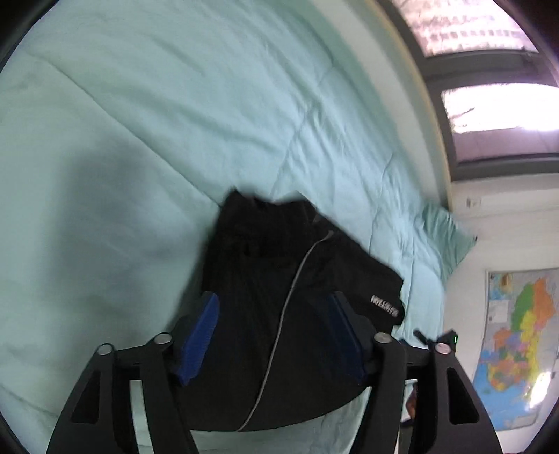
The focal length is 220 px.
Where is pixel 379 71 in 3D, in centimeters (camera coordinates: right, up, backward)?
(34.0, 55.1, -49.5)

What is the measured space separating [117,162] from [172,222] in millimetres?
86

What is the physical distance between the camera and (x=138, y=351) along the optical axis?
61 mm

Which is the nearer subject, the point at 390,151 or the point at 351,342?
the point at 351,342

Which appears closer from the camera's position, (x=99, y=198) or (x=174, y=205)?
(x=99, y=198)

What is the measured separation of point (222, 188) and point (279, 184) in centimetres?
10.0

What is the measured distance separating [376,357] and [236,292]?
181 millimetres

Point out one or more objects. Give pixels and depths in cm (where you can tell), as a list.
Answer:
- coloured wall map (517, 342)
- black garment (280, 279)
- window (489, 104)
- pale green quilt (157, 122): 18.1 cm
- pale green pillow (443, 233): 84.8 cm

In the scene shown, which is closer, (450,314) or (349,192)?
(349,192)

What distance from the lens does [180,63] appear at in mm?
189

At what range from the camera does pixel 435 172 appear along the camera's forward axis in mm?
764

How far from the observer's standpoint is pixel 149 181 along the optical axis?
18.1cm

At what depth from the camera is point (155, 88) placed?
172mm

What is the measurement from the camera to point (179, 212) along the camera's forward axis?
207 millimetres

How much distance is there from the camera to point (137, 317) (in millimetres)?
166

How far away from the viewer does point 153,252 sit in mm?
185

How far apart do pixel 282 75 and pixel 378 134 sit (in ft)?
1.421

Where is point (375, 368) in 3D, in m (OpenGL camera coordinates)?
(0.034, -0.046, -0.059)
